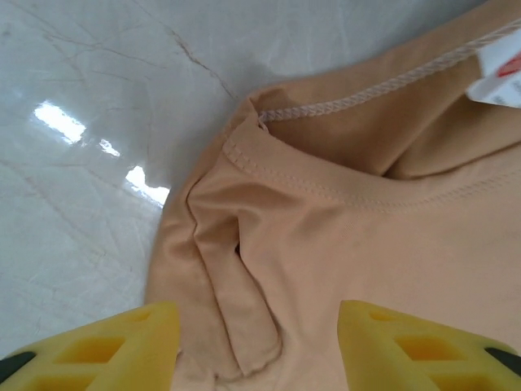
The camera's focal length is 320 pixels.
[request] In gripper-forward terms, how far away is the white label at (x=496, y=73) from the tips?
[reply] About 3.9 centimeters along the axis.
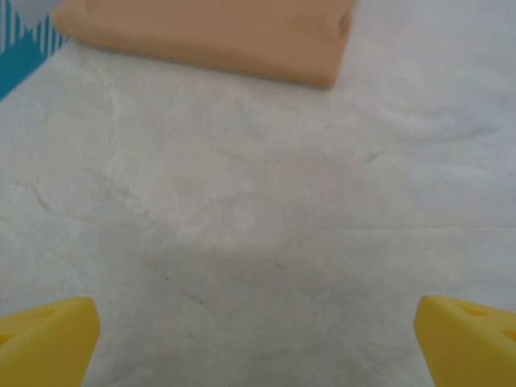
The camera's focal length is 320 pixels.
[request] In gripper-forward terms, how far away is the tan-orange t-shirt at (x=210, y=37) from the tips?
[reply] About 18.8 centimeters along the axis.
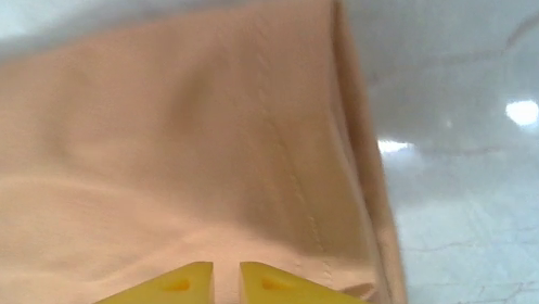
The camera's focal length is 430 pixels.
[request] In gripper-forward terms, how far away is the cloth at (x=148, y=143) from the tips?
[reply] About 2.1 centimeters along the axis.
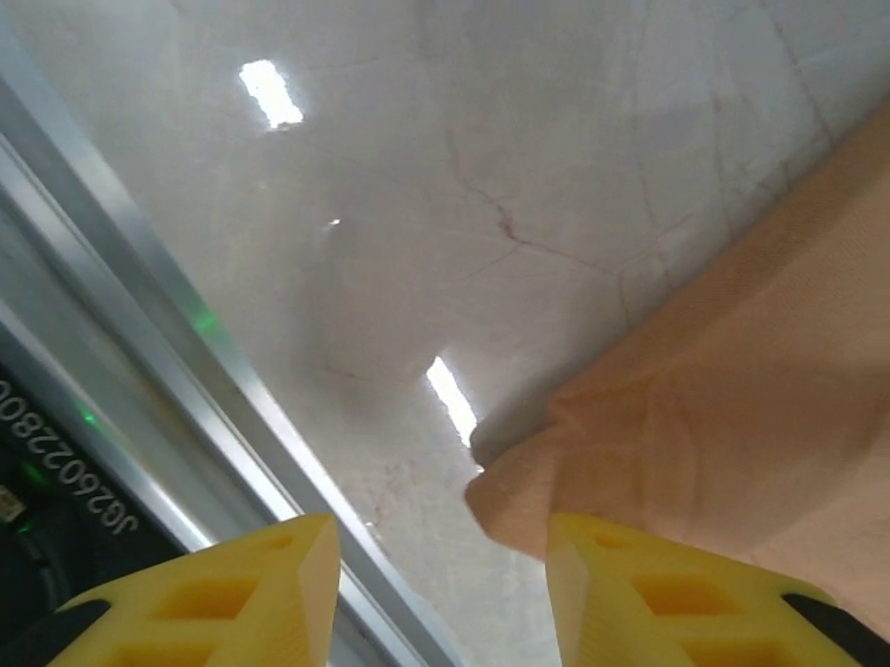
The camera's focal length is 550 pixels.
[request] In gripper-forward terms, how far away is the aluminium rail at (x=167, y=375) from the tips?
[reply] About 4.3 centimeters along the axis.
